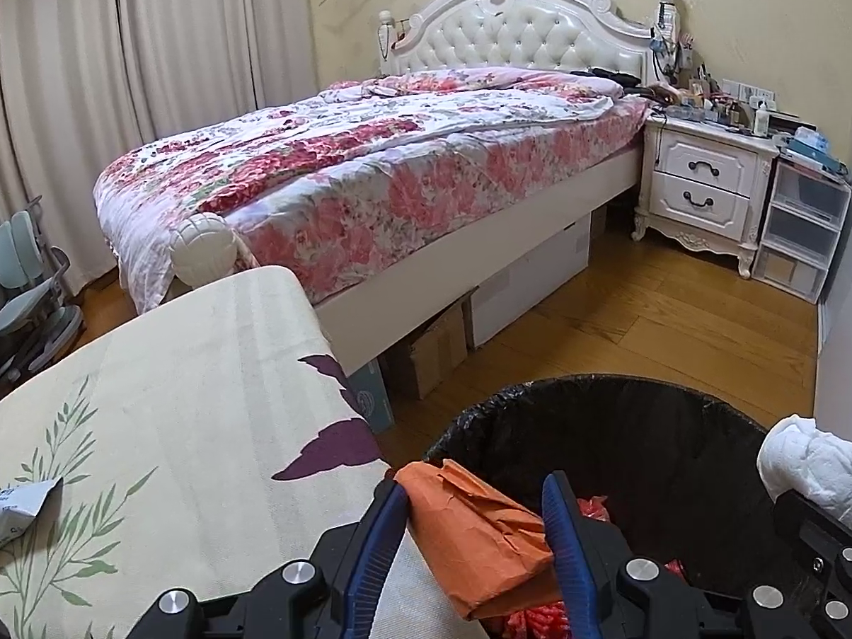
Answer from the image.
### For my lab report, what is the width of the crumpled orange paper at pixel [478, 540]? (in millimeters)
33 millimeters

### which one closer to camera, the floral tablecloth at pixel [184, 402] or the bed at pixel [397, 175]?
the floral tablecloth

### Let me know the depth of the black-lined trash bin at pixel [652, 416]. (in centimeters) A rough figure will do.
29 centimeters

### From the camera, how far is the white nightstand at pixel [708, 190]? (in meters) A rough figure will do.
1.36 meters

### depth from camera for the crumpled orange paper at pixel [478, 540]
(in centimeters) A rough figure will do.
10 centimeters

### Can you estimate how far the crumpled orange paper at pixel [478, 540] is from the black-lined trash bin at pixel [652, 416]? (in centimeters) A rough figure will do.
23 centimeters

